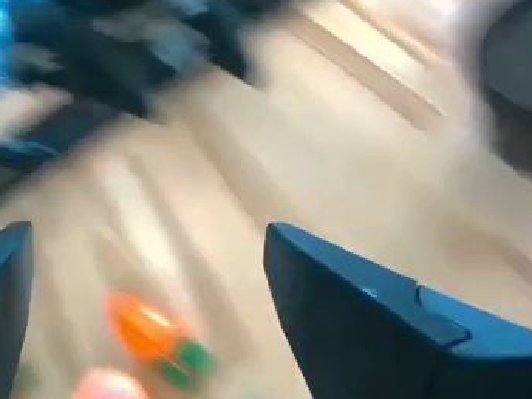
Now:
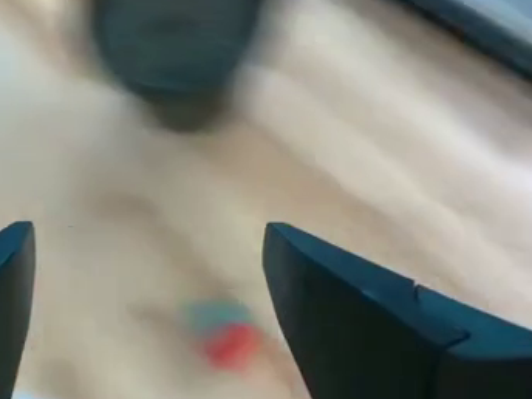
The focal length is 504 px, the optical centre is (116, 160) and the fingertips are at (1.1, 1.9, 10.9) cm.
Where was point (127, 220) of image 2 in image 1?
[478, 256]
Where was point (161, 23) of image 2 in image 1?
out of view
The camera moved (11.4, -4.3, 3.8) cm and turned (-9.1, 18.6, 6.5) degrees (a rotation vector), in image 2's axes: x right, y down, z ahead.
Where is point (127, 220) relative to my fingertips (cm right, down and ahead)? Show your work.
Match in image 1: (478, 256)
Lens distortion: small
Without the rotation = (478, 256) rotated by (9.1, -18.6, -6.5) degrees = (271, 140)
Disparity in x = 271 − 127 = 144 px
Pixels from centre = 271 − 116 = 155 px
Depth = (focal length × move right − pixels from centre × move ahead) / disparity = (504 × 11.4 − 155 × 3.8) / 144 = (5745.6 − 589) / 144 = 5156.6 / 144 = 35.8 cm
Right of the camera = (x − centre x) × depth / focal length = (127 − 116) × 35.8 / 504 = 0.8 cm
Down from the camera = (y − centre y) × depth / focal length = (220 − 160) × 35.8 / 504 = 4.3 cm
Offset = (right, down, depth) − fingertips = (0.8, 4.3, 35.8) − (1.1, 1.9, 10.9) = (-0.3, 2.4, 24.9) cm
Between the fingers? no
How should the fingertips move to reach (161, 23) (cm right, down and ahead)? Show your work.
Match in image 1: out of view, so can't triangulate
Depth ≈ 32.4 cm
Right of the camera = (x − centre x) × depth / focal length = (161 − 116) × 32.4 / 504 = 2.9 cm
Down from the camera = (y − centre y) × depth / focal length = (23 − 160) × 32.4 / 504 = -8.8 cm
Offset = (right, down, depth) − fingertips = (2.9, -8.8, 32.4) − (1.1, 1.9, 10.9) = (1.8, -10.7, 21.5) cm
Between the fingers? no
